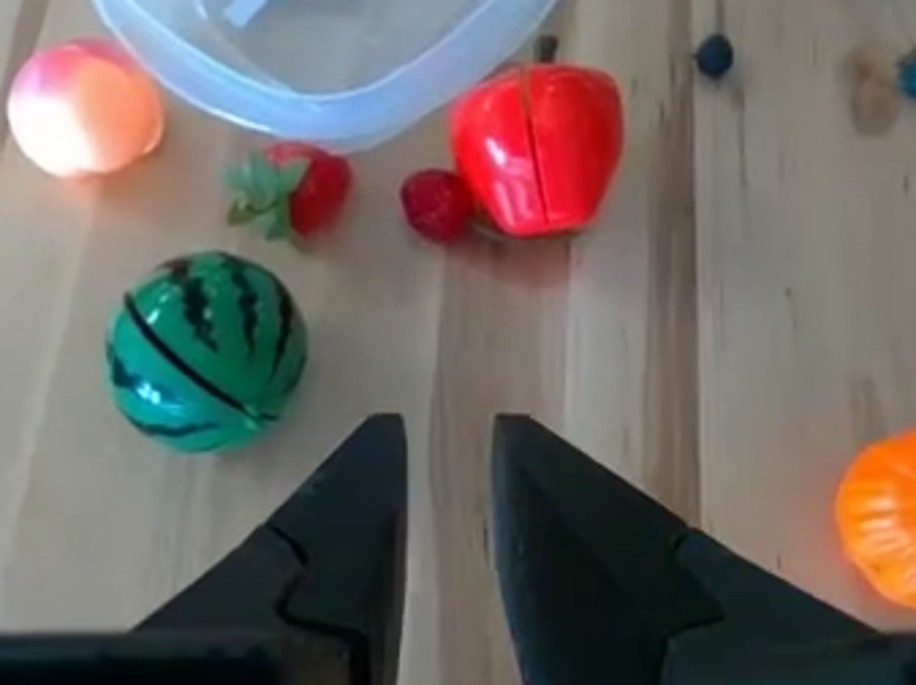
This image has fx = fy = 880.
- Ignoring the half of the frame that the striped green ball located at x=205, y=338 is in, which half remains to look at, right or left?
= right
- Counting pixel columns from the left edge, does the strawberry located at x=289, y=180 sit in a lower-numbered column than the glowing peach-coloured ball located at x=85, y=99?
= no
- Held up as a printed transparency and seen from its printed side, which side of the glowing peach-coloured ball located at x=85, y=99 would the strawberry located at x=289, y=180 be on, right or left?
= right
- If you rotated this photo by 180 degrees, would the strawberry located at x=289, y=180 be the lower of the two, compared with the striped green ball located at x=205, y=338?
= yes
